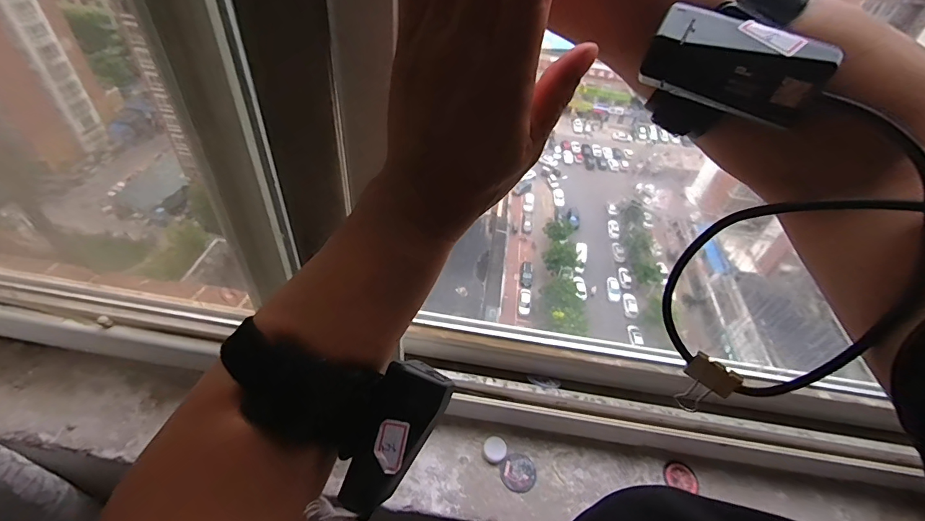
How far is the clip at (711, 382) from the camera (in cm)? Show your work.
Endpoints: (719, 363), (688, 411)
Physical span ≈ 3.2 cm
Apparent span = √((719 - 688)² + (411 - 363)²) = 57 px
Focal length ≈ 420 px
Depth = focal length × physical span / apparent span = 420 × 3.2 / 57 = 23.6 cm
